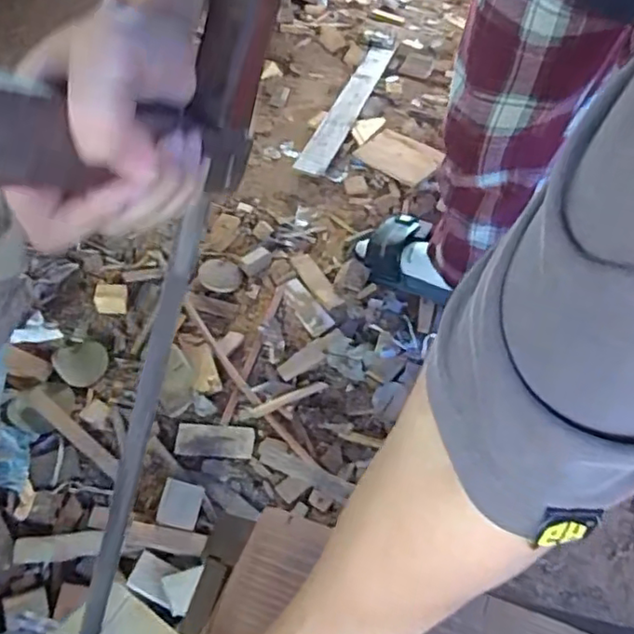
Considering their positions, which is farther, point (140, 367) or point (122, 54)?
point (140, 367)

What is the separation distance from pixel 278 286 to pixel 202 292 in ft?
0.49

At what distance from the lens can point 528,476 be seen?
18.5cm

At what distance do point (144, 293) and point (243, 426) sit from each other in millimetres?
359

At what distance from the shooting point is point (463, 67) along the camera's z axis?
0.66m

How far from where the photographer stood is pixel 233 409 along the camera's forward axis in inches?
40.55

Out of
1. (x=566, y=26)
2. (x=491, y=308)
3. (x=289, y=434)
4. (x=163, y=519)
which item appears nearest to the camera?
(x=491, y=308)

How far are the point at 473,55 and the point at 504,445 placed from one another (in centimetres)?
54.9

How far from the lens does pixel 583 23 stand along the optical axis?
513 mm

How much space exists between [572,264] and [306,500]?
2.852ft

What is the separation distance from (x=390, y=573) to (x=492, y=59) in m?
0.53

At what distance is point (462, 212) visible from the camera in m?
0.87

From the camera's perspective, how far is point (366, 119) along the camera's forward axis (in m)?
1.58

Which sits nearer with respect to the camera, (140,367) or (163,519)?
(163,519)

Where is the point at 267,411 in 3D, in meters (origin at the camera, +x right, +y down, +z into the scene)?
(-0.083, 0.158, 1.032)

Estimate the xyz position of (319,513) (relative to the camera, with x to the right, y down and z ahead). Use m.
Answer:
(0.005, 0.303, 0.948)

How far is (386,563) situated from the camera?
24.4cm

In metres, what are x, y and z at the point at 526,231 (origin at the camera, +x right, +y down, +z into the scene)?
(0.062, -0.026, 0.179)

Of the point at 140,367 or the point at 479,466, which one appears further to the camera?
the point at 140,367

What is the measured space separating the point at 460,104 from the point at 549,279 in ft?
1.93

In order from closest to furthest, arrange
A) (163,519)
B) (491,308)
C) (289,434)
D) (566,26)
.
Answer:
(491,308) → (566,26) → (163,519) → (289,434)

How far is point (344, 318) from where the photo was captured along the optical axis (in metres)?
1.17

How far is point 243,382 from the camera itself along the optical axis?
1.06m
